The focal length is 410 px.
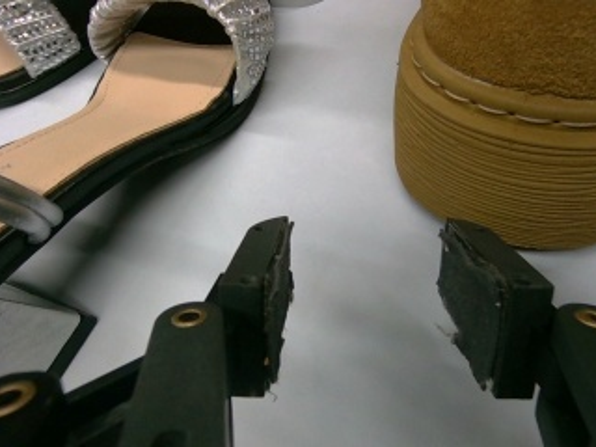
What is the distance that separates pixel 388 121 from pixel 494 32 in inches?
3.09

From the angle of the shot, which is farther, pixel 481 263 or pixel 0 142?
pixel 0 142

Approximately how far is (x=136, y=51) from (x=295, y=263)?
14.8cm

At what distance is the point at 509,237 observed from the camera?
0.12 m

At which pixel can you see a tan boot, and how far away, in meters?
(568, 140), 0.088 meters

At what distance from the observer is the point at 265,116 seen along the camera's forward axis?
18.3 cm

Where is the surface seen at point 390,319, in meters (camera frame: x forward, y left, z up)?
(0.120, -0.028, -0.029)

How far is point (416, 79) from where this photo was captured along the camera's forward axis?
0.11 metres

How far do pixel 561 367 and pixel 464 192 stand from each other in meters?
0.06

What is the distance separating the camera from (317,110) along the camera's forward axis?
6.98 inches

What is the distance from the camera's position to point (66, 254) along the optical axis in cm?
16.6

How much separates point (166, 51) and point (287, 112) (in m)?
0.07

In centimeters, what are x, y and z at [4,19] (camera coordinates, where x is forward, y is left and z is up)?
(22.6, 15.4, 10.8)

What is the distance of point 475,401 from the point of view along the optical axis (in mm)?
102

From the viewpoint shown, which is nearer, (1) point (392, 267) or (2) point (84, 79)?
(1) point (392, 267)

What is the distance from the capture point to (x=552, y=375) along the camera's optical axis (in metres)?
0.06

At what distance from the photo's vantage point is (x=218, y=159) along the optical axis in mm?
175

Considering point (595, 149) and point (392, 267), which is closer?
point (595, 149)
